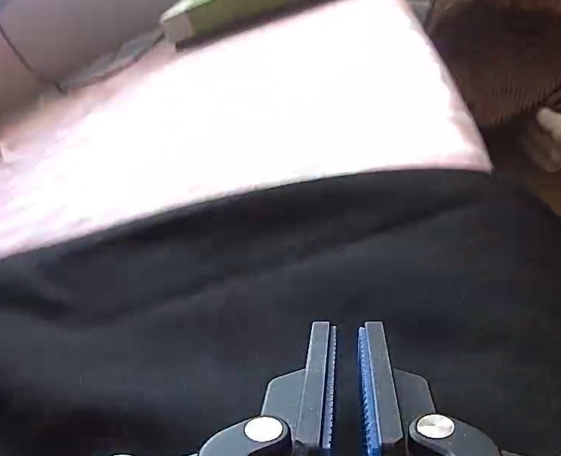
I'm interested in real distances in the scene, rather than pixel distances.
What's the distance between the spot at pixel (68, 133) and the spot at pixel (254, 5)? Reply in plain English.
My estimate is 252 mm.
Depth to the spot at pixel (254, 5), please. Reply in plain English.
I'd estimate 479 mm.
Can you tell if the spot at pixel (472, 264) is more than 300 mm away from the camera? Write 1 for yes and 0 for no.
0
Is the spot at pixel (68, 133) further away from the camera than the spot at pixel (300, 198)? Write 1 for yes and 0 for no.
1
